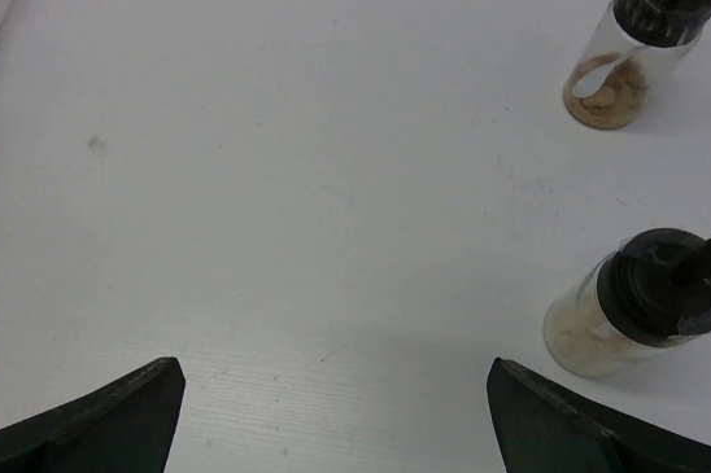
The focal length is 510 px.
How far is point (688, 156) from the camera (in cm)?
41.1
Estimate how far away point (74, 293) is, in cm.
38.7
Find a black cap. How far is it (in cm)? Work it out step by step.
Position in the image: (668, 285)
Edges: (662, 346), (672, 228)
Apparent size = sqrt((672 - 662)**2 + (346 - 228)**2) = 118 px
Physical size ~ 6.3 cm
Depth = focal length * physical size / apparent size = 510 * 6.3 / 118 = 27.2 cm
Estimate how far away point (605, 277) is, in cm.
28.0
